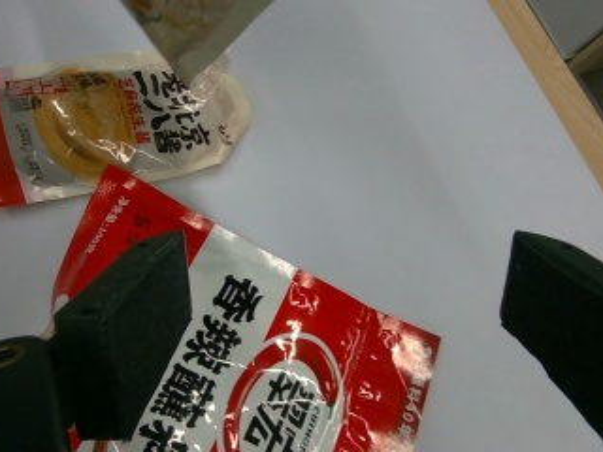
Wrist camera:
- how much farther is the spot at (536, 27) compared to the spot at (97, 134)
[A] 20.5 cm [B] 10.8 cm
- A
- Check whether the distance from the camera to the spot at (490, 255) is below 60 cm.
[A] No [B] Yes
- B
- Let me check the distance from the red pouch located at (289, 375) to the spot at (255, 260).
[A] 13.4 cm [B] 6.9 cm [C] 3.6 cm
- B
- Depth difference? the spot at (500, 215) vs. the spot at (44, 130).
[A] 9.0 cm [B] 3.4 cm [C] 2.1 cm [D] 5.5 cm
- A
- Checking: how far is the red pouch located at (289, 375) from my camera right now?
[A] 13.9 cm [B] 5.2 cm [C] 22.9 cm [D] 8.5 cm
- C
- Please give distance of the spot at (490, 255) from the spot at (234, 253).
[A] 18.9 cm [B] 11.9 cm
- A
